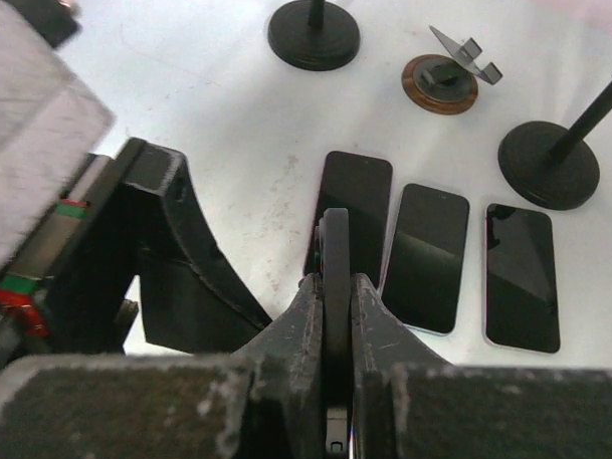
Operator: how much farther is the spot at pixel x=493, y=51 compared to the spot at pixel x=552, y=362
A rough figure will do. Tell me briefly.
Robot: The spot at pixel x=493, y=51 sits 18 cm further back.
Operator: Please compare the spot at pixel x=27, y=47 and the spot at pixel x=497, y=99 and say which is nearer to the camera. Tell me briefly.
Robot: Going with the spot at pixel x=27, y=47.
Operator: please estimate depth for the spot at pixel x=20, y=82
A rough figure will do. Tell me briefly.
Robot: It's 7 cm away.
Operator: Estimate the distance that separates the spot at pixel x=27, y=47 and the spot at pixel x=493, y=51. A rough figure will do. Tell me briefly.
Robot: Straight line: 60 cm.
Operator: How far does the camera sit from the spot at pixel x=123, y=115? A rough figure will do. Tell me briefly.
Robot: About 46 cm.
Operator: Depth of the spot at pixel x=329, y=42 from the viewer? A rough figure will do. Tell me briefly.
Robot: Close to 51 cm.
